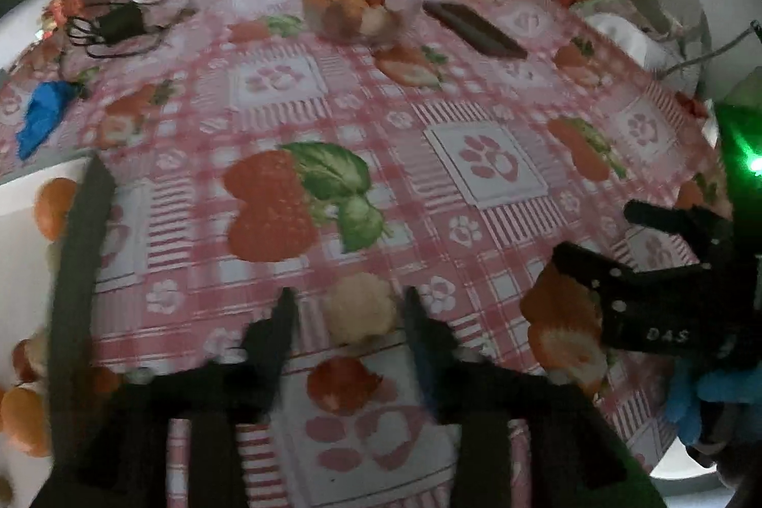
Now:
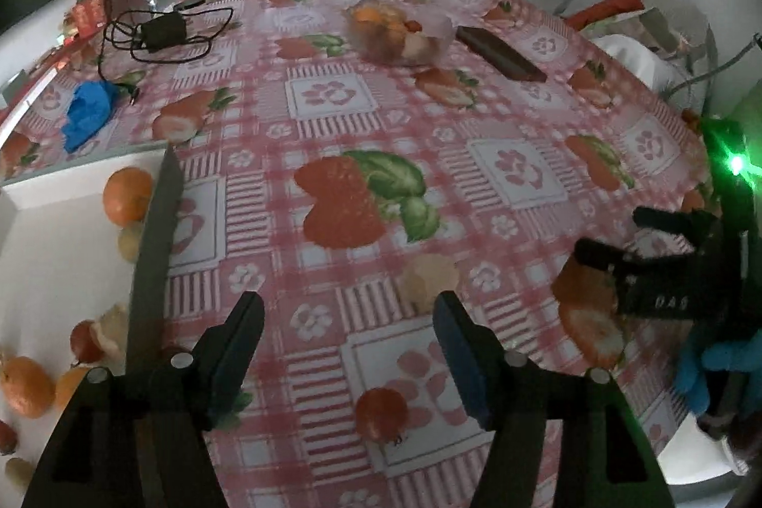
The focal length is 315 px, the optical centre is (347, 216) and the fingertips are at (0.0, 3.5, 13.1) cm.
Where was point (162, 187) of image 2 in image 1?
[83, 198]
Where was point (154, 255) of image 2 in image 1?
[76, 271]
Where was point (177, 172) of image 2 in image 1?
[105, 179]
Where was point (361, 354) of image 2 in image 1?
[280, 386]
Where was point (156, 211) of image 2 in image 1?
[76, 225]
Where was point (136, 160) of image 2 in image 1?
[64, 169]
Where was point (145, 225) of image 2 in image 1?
[64, 240]
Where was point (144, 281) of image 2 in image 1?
[66, 299]
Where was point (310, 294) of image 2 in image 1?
[227, 316]
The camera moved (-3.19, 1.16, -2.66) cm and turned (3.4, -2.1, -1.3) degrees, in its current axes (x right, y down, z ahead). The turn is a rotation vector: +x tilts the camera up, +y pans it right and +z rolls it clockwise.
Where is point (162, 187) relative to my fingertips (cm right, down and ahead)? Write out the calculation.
In image 1: (83, 198)
Lens distortion: too large to triangulate
Estimated depth ≈ 15.9 cm
Right of the camera ≈ -10.7 cm
Down from the camera ≈ -1.7 cm
From the fingertips = (right, down, depth) - fingertips = (-10.7, -1.7, 15.9) - (0.0, 3.5, 13.1) = (-10.7, -5.2, 2.8) cm
Between the fingers? no
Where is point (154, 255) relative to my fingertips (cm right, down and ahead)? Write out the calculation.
In image 1: (76, 271)
Lens distortion: too large to triangulate
Estimated depth ≈ 14.3 cm
Right of the camera ≈ -10.1 cm
Down from the camera ≈ 2.0 cm
From the fingertips = (right, down, depth) - fingertips = (-10.1, 2.0, 14.3) - (0.0, 3.5, 13.1) = (-10.1, -1.5, 1.2) cm
Between the fingers? no
